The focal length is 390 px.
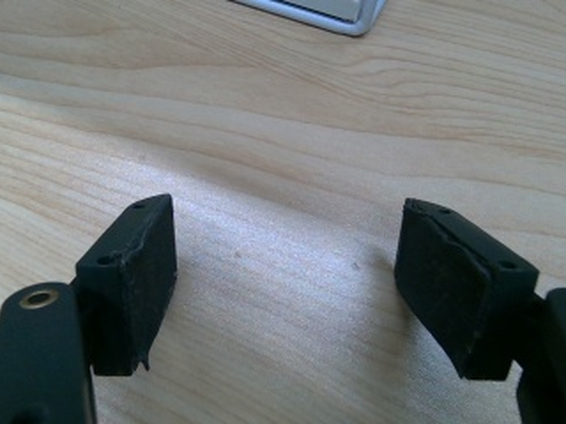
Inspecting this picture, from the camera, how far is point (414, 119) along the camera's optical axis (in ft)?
0.454

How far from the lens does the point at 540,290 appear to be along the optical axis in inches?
4.38

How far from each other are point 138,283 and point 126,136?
0.073 metres

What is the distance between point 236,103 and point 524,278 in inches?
4.08

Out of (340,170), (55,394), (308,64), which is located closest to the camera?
(55,394)

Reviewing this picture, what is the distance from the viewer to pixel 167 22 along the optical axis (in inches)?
6.12

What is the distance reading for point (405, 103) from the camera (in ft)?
0.465

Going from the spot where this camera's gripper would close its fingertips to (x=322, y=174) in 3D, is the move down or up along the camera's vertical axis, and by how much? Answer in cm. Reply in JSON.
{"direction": "up", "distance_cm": 1.9}

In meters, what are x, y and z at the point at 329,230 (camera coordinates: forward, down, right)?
(0.114, 0.005, 0.014)

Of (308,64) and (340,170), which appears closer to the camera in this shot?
(340,170)

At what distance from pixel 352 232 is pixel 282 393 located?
0.159ft

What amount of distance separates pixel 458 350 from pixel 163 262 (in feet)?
0.199

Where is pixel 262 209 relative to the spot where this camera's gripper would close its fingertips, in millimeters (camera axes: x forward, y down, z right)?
(3, -7, -7)

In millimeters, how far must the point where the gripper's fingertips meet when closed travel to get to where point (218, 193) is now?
25

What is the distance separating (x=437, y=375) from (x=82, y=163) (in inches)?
4.68

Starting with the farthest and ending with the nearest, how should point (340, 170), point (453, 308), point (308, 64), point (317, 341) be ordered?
point (308, 64), point (340, 170), point (317, 341), point (453, 308)

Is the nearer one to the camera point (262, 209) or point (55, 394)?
point (55, 394)

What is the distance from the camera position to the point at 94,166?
11.9 centimetres

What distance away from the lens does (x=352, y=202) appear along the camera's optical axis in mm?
120

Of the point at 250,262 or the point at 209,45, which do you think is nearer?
the point at 250,262

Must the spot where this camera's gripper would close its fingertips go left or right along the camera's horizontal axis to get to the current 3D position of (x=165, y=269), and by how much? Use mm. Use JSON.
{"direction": "left", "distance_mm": 27}

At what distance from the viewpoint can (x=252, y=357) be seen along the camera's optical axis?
9.5 cm

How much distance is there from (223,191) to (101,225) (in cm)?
3.7

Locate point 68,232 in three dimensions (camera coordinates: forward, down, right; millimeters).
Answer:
(107, 6, -62)

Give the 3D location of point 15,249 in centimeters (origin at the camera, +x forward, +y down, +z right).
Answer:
(10.3, 1.1, -7.6)

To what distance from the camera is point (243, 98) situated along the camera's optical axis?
138 mm

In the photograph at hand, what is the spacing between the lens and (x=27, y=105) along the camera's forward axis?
0.129 metres
